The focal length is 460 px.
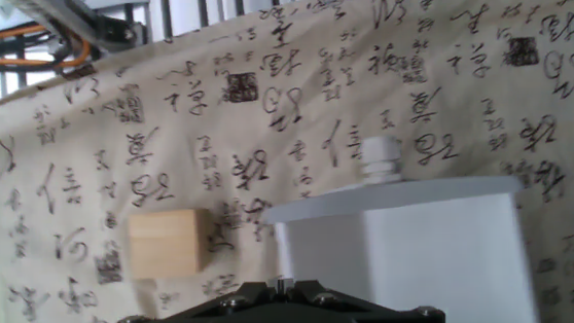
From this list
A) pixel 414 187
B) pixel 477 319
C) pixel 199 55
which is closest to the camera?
pixel 414 187

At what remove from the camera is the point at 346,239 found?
1.231 ft

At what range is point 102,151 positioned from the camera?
1.592 ft

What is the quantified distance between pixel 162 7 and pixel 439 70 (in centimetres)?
30.4

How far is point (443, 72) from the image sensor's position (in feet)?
1.612

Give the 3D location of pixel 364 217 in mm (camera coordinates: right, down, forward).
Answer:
(63, 45, 376)

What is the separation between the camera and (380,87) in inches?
19.36

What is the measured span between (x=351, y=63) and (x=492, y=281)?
0.851 ft

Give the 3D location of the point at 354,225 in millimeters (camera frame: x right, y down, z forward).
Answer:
(55, 52, 376)

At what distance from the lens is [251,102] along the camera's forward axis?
1.606ft

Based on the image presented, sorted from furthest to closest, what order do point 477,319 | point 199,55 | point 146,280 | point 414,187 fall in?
1. point 146,280
2. point 199,55
3. point 477,319
4. point 414,187

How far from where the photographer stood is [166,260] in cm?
42.5

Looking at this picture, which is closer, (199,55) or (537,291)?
(199,55)

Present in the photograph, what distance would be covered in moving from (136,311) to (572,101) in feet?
1.640

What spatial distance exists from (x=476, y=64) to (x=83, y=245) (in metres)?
0.450

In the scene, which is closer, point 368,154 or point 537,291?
point 368,154

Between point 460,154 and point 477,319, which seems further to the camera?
point 460,154

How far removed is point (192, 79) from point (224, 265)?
0.195m

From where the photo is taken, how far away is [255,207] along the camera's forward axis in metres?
0.472

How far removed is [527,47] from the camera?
49.4cm

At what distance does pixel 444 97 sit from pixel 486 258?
0.209 metres

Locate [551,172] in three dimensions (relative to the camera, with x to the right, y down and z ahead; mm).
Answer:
(275, 11, 484)

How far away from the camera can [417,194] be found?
0.308 meters
